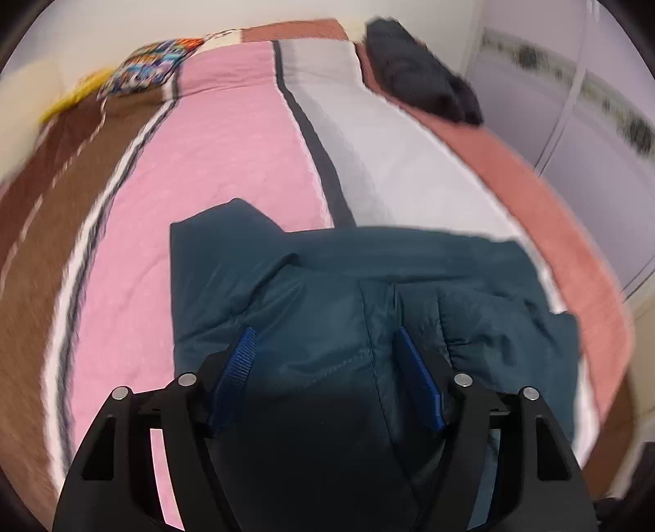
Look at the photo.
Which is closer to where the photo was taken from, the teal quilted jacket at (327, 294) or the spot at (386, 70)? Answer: teal quilted jacket at (327, 294)
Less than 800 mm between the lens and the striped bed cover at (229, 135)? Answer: yes
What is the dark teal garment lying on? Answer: A striped bed cover
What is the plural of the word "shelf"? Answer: Shelves
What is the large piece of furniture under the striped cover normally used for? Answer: Sleeping or resting
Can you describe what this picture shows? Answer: A black two-fingered gripper with blue pads is at a dark teal padded garment on a bed with a striped cover, with a dark bundle of fabric and a colourful patterned item farther back.
